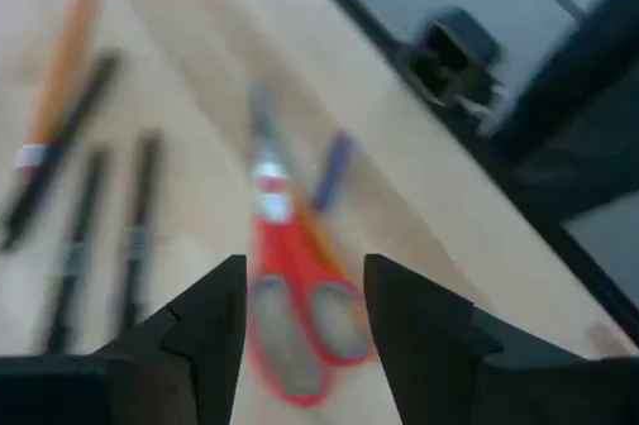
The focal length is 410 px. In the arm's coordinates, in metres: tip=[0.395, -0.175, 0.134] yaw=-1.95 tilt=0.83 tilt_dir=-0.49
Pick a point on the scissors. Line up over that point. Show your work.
Scissors: pixel (291, 330)
Where the gripper would land: (262, 340)
Error right in the picture ≈ 0.016 m
Error up in the picture ≈ 0.005 m
Picture right, in the arm's axes = (cos(yaw), sin(yaw)) = (cos(-1.95), sin(-1.95)) = (-0.370, -0.929)
Picture up, in the arm's axes = (-sin(yaw), cos(yaw)) = (0.929, -0.370)
Move = error right × picture right + error up × picture up = 0.016 × (-0.370, -0.929) + 0.005 × (0.929, -0.370) = (-0.001, -0.017) m
Target = tip + move = (0.395, -0.175) + (-0.001, -0.017) = (0.394, -0.192) m
Length of the move = √((-0.001)² + (-0.017)²) = 0.017 m
Already lined up (within 0.02 m)? 0.017 < 0.02, so yes
